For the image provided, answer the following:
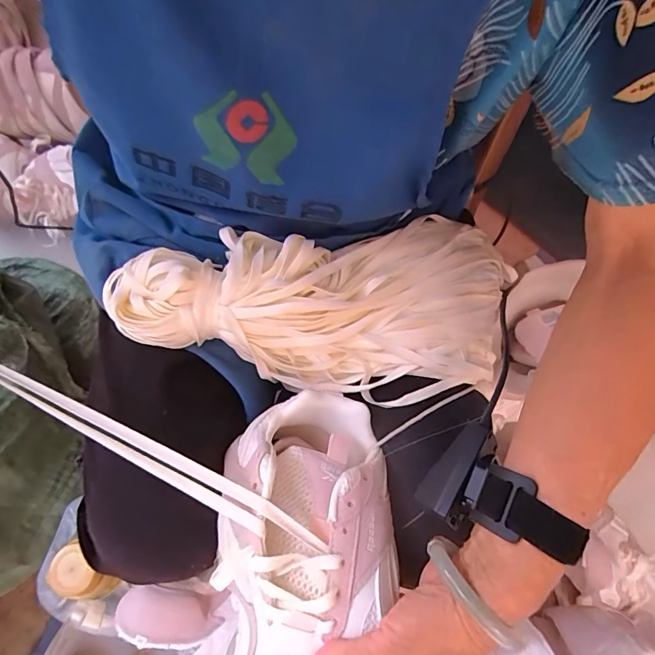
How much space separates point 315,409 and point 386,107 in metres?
0.22

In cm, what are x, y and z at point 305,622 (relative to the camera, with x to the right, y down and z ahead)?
(-1.3, 17.7, 25.8)

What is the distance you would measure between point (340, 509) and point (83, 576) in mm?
236

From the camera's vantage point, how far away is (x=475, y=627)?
219 millimetres

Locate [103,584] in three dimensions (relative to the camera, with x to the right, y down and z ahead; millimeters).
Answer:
(-193, 222, 372)

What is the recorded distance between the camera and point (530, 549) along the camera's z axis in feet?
0.74

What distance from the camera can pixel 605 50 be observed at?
18.8 centimetres

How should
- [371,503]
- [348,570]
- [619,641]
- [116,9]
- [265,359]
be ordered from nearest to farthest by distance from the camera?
[116,9], [348,570], [371,503], [265,359], [619,641]

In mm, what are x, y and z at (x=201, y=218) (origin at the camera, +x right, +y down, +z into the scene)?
(-108, -94, 370)

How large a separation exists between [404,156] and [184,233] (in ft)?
0.65

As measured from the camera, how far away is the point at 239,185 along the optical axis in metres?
0.30

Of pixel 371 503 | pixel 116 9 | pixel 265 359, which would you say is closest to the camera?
pixel 116 9

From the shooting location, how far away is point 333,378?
14.72 inches

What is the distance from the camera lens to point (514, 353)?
0.48 metres

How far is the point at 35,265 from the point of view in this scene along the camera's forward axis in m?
0.84

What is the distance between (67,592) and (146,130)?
1.194ft

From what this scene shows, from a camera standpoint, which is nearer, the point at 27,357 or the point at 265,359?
the point at 265,359

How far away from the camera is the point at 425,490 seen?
0.30m

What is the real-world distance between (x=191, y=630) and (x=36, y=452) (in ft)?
1.15

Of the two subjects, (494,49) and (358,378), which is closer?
(494,49)

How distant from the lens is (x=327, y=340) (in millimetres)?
344

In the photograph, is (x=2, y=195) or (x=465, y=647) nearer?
(x=465, y=647)

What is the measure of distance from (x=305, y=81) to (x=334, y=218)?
9.9 centimetres
